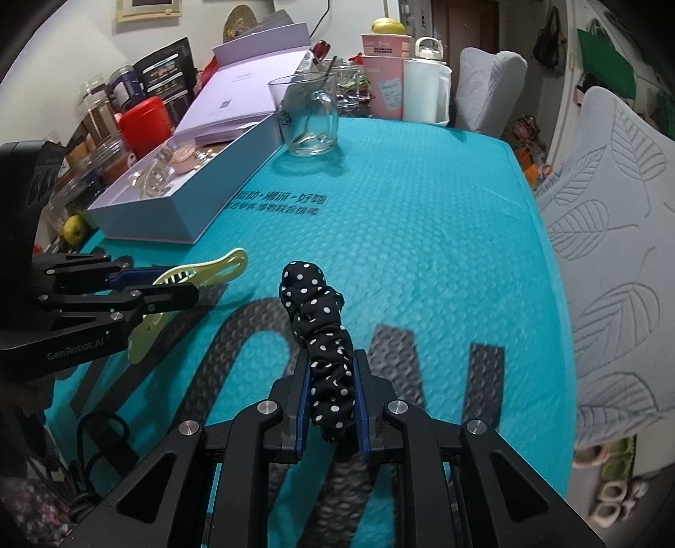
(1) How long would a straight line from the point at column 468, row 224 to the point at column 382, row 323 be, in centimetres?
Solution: Roughly 12 centimetres
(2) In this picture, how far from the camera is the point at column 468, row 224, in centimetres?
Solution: Roughly 20 centimetres
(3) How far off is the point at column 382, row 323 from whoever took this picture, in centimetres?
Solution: Roughly 16 centimetres
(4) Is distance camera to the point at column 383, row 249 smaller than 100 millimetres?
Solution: No
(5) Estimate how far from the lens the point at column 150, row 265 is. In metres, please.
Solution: Roughly 0.21 metres
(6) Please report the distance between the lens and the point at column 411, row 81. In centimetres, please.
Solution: Roughly 30 centimetres
